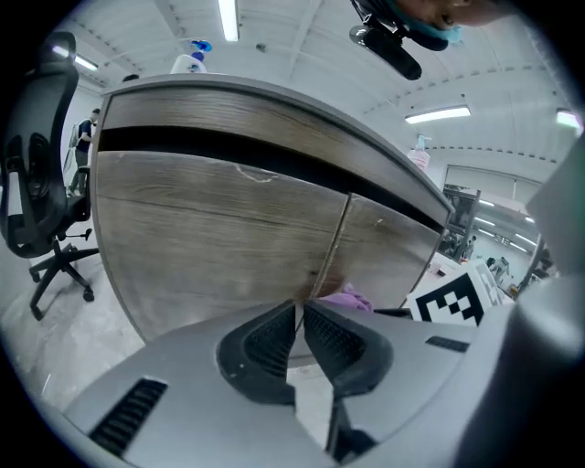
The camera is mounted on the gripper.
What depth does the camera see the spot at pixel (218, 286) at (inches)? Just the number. 7.2
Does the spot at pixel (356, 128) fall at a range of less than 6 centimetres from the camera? no
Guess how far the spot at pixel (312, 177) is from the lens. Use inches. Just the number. 6.5
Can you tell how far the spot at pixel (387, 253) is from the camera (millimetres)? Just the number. 247
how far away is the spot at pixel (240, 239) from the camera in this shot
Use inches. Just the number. 6.5
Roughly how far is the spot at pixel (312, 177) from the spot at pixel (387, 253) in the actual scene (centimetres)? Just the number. 21.4
